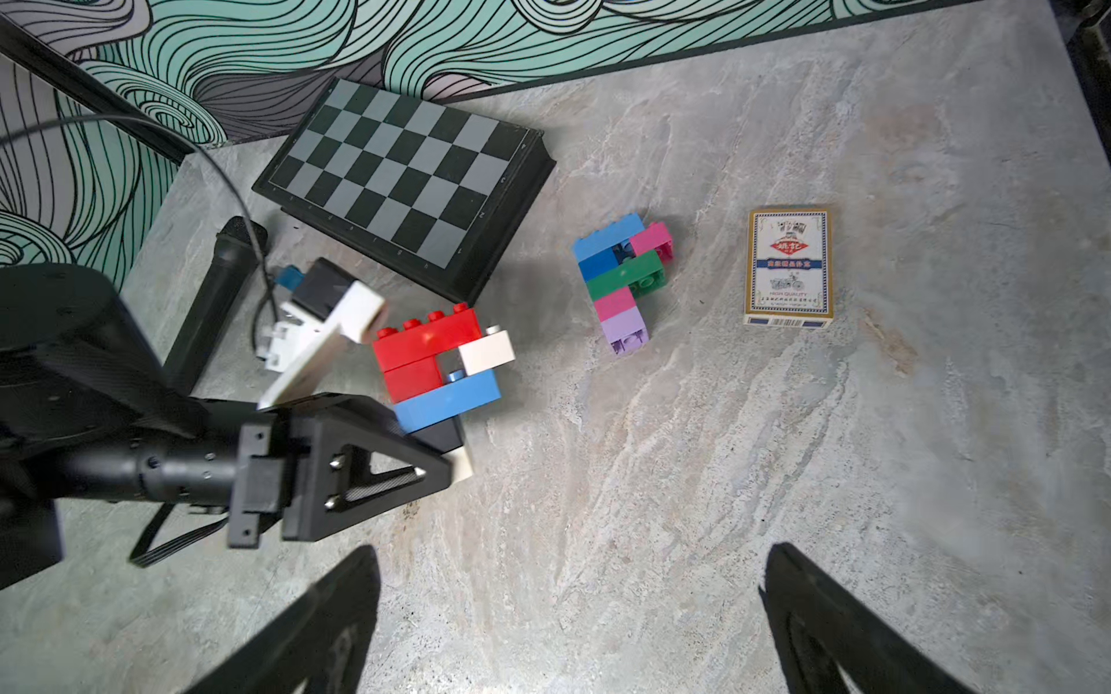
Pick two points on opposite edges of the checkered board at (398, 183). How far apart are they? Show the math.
True size ≈ 17.9 cm
Edge pixels: (362, 252), (441, 106)
Size in pixels = √((441 - 362)² + (252 - 106)²) = 166 px
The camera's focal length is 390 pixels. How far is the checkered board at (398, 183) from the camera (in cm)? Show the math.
Distance from the camera = focal length × true size / size in pixels = 390 × 17.9 / 166 = 42.1 cm
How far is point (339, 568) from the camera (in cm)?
8.3
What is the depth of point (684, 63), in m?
0.421
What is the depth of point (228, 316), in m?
0.488
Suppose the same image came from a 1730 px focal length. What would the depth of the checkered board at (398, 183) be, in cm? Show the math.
Distance from the camera = focal length × true size / size in pixels = 1730 × 17.9 / 166 = 186.5 cm
